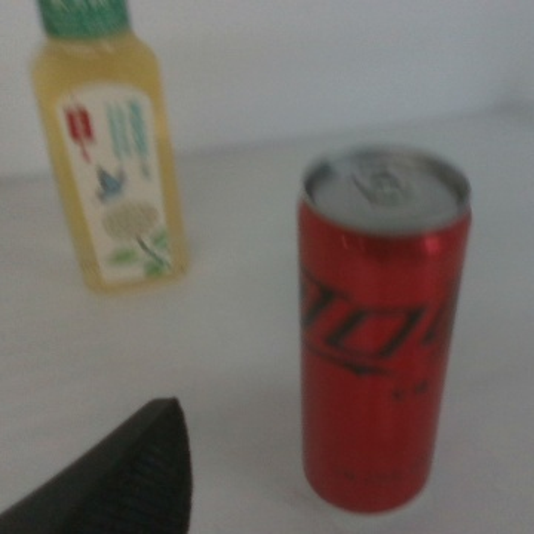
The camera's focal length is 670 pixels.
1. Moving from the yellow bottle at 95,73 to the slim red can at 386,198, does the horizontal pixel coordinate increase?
yes
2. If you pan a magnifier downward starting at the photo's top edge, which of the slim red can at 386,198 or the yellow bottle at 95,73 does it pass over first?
the yellow bottle
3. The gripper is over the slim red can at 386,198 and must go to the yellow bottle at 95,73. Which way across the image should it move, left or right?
left
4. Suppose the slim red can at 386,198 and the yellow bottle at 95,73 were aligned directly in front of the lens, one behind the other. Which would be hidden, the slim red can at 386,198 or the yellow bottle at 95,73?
the yellow bottle
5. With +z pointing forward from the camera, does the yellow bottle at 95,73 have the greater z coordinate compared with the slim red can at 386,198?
yes
